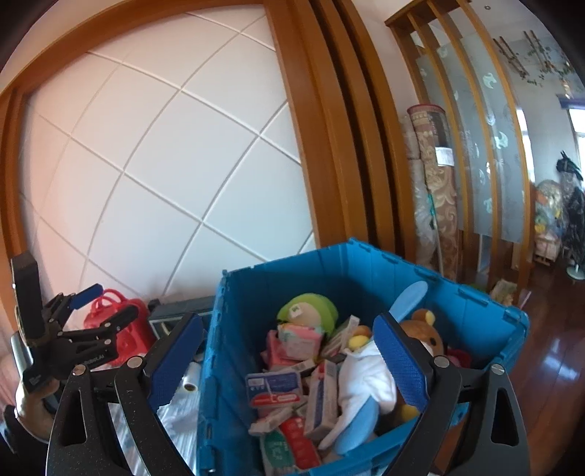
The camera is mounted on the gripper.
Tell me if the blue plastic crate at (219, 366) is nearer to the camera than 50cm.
yes
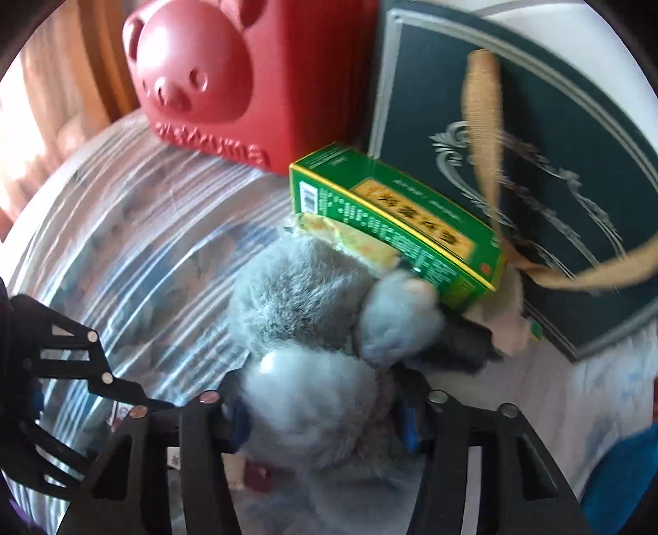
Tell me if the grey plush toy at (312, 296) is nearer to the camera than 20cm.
yes
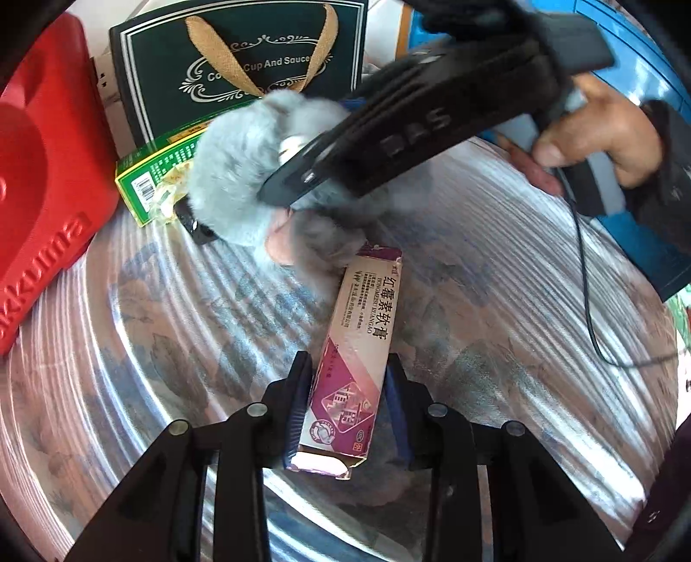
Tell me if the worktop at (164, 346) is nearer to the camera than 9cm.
no
